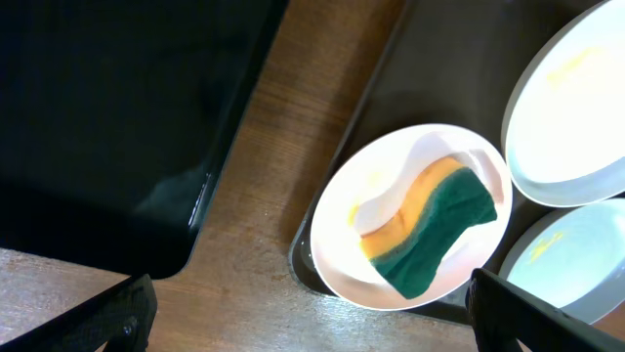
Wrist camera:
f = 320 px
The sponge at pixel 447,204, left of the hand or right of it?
right
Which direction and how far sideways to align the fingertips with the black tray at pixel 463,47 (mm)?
right 118
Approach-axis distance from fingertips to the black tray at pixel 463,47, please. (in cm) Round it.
20
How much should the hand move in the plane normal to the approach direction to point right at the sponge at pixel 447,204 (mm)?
right 109; down 61
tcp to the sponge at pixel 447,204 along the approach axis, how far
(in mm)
150
